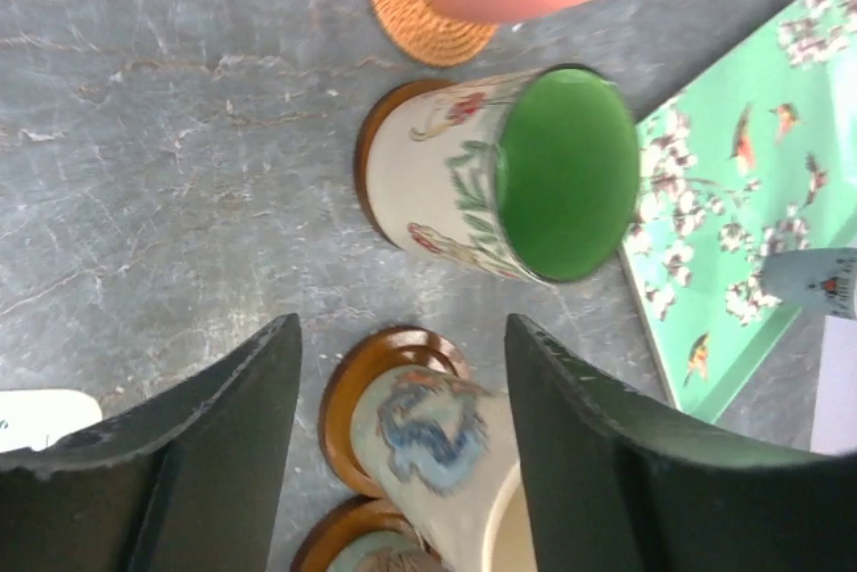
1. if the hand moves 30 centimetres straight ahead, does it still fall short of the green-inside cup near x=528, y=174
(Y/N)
N.
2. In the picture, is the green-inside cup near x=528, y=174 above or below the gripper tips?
Above.
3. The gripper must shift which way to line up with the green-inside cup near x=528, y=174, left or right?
Right.
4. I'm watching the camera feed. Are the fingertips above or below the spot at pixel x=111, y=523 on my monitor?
Above.
